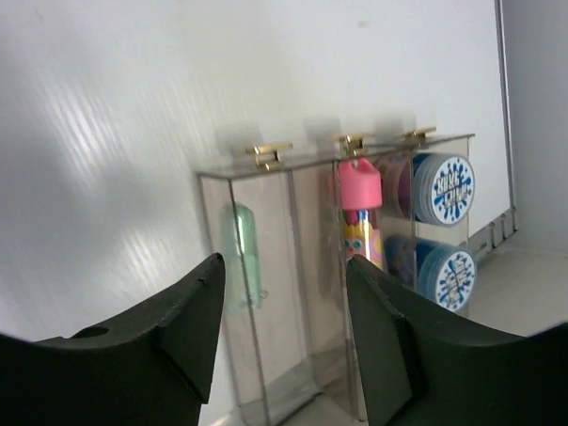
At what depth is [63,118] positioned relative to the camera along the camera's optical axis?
221 millimetres

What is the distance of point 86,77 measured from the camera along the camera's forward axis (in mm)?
224

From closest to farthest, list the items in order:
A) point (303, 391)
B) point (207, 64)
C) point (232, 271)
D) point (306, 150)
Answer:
point (207, 64) < point (232, 271) < point (306, 150) < point (303, 391)

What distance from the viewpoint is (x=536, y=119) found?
497mm

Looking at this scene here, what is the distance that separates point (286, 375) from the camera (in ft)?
1.11

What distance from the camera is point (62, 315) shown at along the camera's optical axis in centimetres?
23.6

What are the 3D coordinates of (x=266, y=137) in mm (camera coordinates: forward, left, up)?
(293, 14, 59)

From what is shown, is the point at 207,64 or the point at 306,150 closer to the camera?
the point at 207,64

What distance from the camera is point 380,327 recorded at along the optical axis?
9.6cm

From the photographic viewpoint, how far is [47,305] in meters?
0.23

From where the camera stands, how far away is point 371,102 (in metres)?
0.34

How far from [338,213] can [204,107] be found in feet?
0.45

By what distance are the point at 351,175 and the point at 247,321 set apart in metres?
0.15

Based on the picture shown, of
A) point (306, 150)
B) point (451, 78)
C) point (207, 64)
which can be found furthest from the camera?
point (451, 78)

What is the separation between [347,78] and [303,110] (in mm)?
56

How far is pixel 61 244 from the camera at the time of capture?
230 mm

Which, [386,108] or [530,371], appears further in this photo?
[386,108]

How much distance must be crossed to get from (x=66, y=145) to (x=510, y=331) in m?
0.48

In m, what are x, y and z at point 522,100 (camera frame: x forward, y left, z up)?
(0.500, -0.331, 0.157)

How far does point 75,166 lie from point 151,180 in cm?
4.6

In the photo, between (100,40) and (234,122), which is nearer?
(100,40)

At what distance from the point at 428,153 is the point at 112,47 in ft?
0.83

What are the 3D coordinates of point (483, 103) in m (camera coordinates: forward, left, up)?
(0.439, -0.242, 0.132)
